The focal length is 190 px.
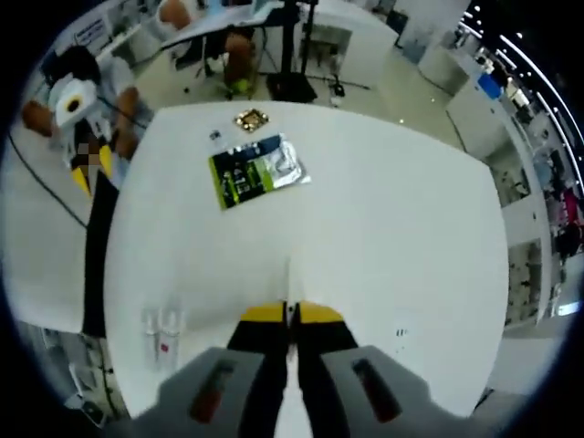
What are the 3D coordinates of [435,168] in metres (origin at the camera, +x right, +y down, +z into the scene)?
(0.367, -0.127, 0.381)

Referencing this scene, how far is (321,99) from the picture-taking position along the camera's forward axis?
1.403m

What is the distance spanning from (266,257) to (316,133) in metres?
0.262

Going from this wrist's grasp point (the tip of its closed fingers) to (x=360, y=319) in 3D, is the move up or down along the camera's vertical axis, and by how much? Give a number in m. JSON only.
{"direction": "down", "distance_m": 0.112}

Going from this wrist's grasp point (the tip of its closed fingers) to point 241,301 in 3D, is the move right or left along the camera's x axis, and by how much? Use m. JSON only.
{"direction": "left", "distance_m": 0.090}

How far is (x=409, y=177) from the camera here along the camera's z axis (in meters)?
0.359

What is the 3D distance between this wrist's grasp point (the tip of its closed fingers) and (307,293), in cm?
15.9

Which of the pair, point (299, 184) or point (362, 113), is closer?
point (299, 184)

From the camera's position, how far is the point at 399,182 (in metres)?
0.351

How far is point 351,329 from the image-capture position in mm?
261

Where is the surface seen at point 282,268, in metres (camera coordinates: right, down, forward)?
(-0.017, 0.078, 0.283)

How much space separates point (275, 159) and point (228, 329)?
0.986ft

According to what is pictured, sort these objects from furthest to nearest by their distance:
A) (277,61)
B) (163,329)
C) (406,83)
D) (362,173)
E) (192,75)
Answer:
(406,83) > (192,75) > (277,61) > (362,173) > (163,329)

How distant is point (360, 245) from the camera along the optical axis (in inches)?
11.98

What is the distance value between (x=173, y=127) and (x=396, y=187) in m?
0.511

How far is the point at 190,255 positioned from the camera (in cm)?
27.4

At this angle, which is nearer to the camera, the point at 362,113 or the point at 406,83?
the point at 362,113

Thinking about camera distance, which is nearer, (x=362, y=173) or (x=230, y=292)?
(x=230, y=292)

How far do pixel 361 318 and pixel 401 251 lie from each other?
13.9 cm

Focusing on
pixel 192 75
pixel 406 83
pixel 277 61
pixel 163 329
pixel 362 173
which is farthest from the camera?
pixel 406 83

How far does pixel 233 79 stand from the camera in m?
1.276

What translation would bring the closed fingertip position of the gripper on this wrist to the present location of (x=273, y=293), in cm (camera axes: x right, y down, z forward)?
(-4.1, 5.8, 14.2)

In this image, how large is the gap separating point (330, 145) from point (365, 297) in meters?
0.289

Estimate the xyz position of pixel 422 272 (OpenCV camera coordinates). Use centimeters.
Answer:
(24.9, 10.6, 29.8)

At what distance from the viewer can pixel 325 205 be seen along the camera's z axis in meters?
0.319

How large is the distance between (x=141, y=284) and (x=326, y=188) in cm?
37.8

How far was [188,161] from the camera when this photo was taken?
0.322m
